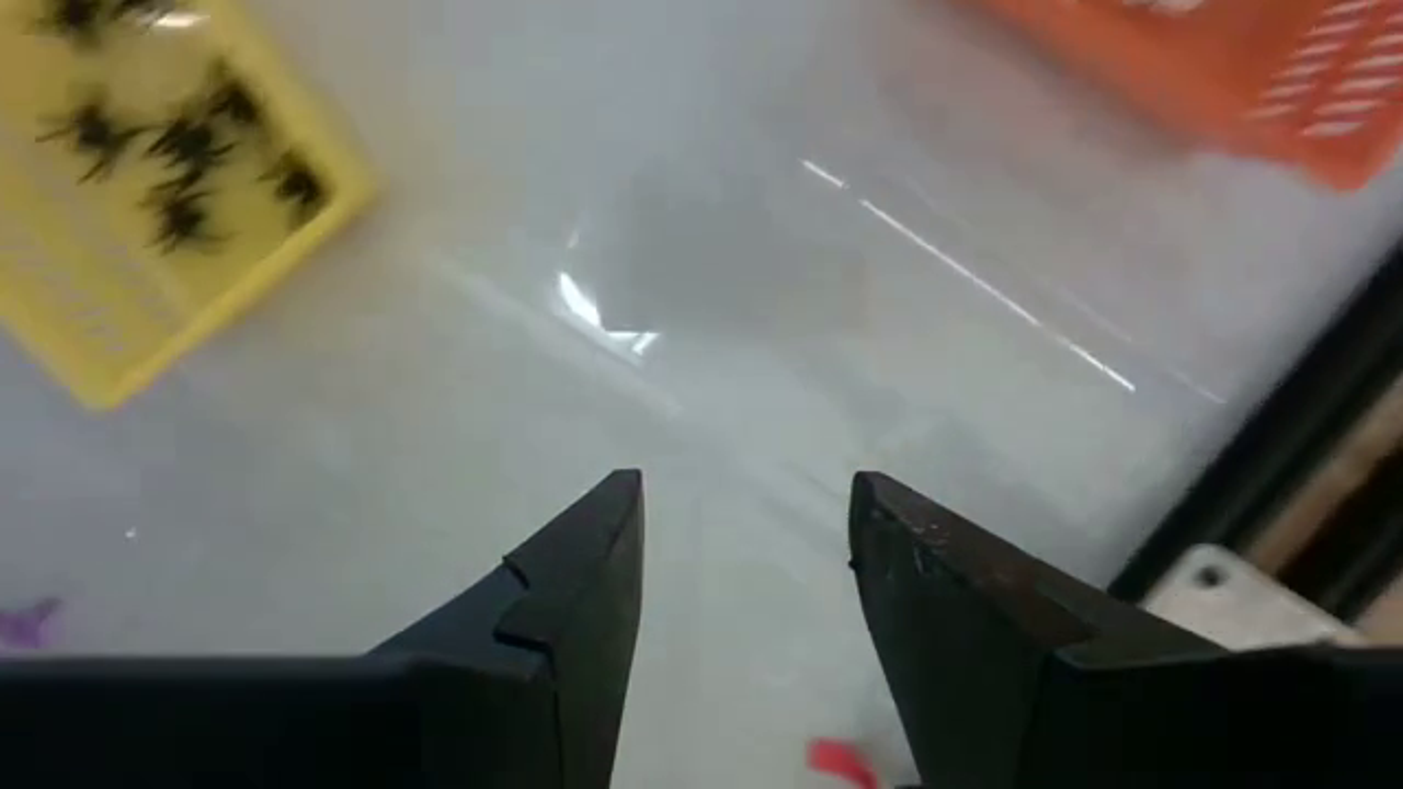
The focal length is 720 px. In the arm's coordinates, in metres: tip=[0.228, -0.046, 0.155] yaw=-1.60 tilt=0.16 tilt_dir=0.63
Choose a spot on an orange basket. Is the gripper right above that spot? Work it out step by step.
Orange basket: at (1268, 75)
Spot straight below the gripper: (768, 341)
Error right in the image: about 0.162 m
Error up in the image: about 0.092 m
Image right, in the arm's axes = (cos(yaw), sin(yaw)) = (cos(-1.60), sin(-1.60)) = (-0.029, -1.000)
Image up, in the arm's axes = (-sin(yaw), cos(yaw)) = (1.000, -0.029)
Move = error right * image right + error up * image up = 0.162 * (-0.029, -1.000) + 0.092 * (1.000, -0.029) = (0.087, -0.165) m
Goal = tip + move = (0.228, -0.046) + (0.087, -0.165) = (0.315, -0.211) m
Length of the move = sqrt(0.087^2 + (-0.165)^2) = 0.187 m
Lined up (within 0.02 m)? 0.187 >= 0.02, so no
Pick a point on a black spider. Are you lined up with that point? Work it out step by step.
Black spider: at (95, 132)
Spot straight below the gripper: (768, 341)
Error right in the image: about -0.240 m
Error up in the image: about 0.075 m
Image right, in the arm's axes = (cos(yaw), sin(yaw)) = (cos(-1.60), sin(-1.60)) = (-0.029, -1.000)
Image up, in the arm's axes = (-sin(yaw), cos(yaw)) = (1.000, -0.029)
Move = error right * image right + error up * image up = -0.240 * (-0.029, -1.000) + 0.075 * (1.000, -0.029) = (0.082, 0.238) m
Goal = tip + move = (0.228, -0.046) + (0.082, 0.238) = (0.310, 0.192) m
Length of the move = sqrt(0.082^2 + 0.238^2) = 0.252 m
Lined up (within 0.02 m)? 0.252 >= 0.02, so no
